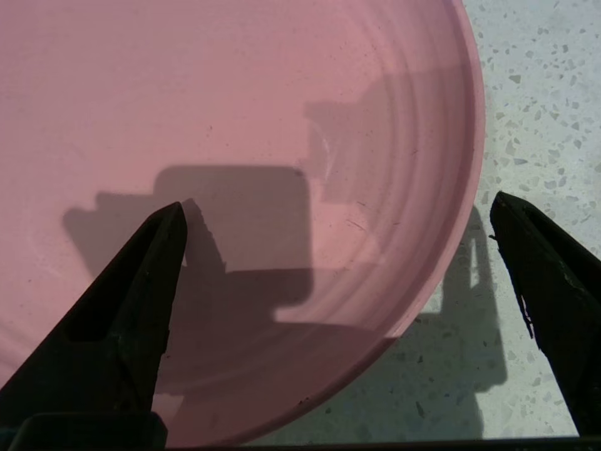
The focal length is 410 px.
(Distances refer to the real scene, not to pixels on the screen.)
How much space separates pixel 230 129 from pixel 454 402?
123 millimetres

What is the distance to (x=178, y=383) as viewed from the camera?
127 millimetres

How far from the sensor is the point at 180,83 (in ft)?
0.478

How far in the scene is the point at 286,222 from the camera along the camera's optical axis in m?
0.138

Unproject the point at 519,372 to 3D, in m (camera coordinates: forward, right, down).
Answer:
(0.139, 0.077, 0.052)

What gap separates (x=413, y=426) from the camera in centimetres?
13.4

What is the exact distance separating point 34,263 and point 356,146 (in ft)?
0.377

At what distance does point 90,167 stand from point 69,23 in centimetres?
5.2

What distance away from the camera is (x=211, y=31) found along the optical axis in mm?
146

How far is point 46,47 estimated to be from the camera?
146 millimetres

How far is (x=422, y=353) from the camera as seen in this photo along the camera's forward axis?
0.458 feet

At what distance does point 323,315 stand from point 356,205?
0.127 ft

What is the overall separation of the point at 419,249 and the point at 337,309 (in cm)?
3.2

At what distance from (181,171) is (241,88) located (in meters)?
0.036

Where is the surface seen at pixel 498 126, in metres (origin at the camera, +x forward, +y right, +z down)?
(0.155, 0.077, -0.039)

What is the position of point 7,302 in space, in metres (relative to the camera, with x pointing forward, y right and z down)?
(0.134, -0.095, 0.025)

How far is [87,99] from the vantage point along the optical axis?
146mm

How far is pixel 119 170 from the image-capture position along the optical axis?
0.467ft
